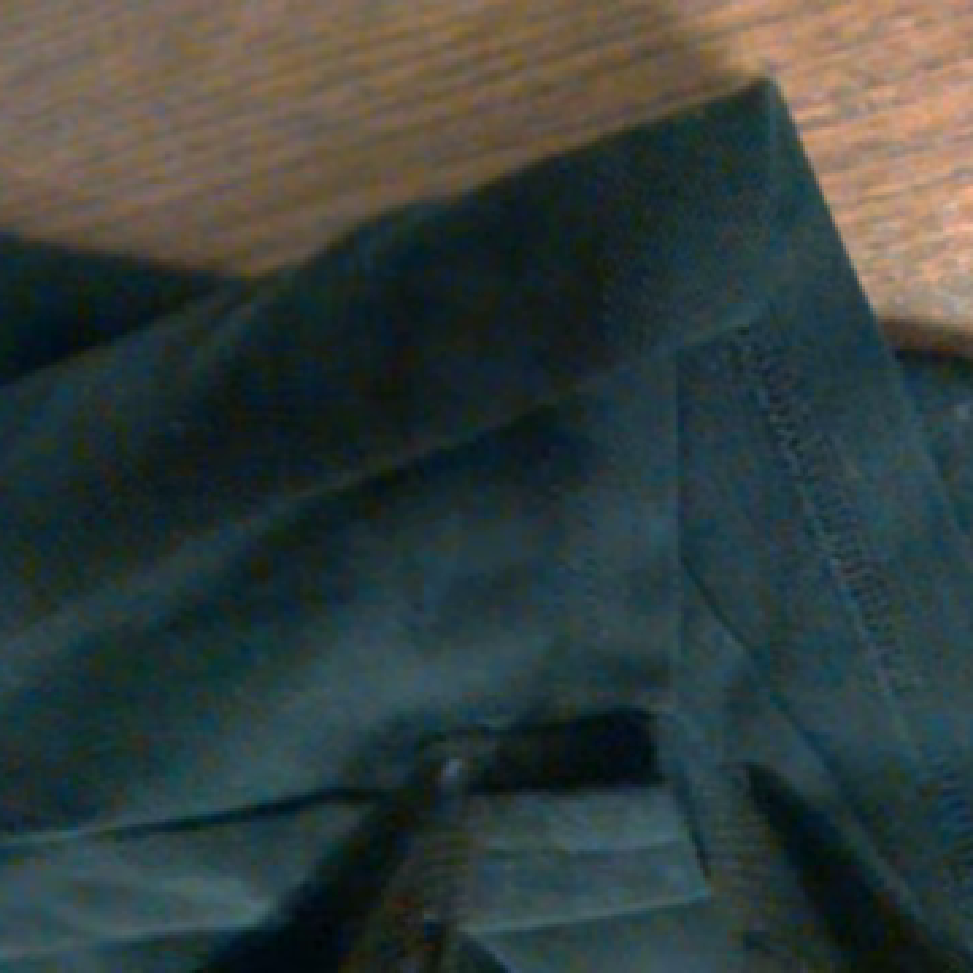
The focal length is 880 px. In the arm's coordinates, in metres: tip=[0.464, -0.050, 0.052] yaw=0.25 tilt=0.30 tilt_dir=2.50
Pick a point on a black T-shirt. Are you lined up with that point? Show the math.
Black T-shirt: at (198, 536)
Spot straight below the gripper: (650, 635)
Error right in the picture: about -0.078 m
Error up in the picture: about 0.015 m
Picture right, in the arm's axes = (cos(yaw), sin(yaw)) = (cos(0.25), sin(0.25)) = (0.969, 0.247)
Picture up, in the arm's axes = (-sin(yaw), cos(yaw)) = (-0.247, 0.969)
Move = error right * picture right + error up * picture up = -0.078 * (0.969, 0.247) + 0.015 * (-0.247, 0.969) = (-0.079, -0.005) m
Goal = tip + move = (0.464, -0.050) + (-0.079, -0.005) = (0.385, -0.055) m
Distance to move = sqrt((-0.079)^2 + (-0.005)^2) = 0.079 m
Lined up (within 0.02 m)? 0.079 >= 0.02, so no
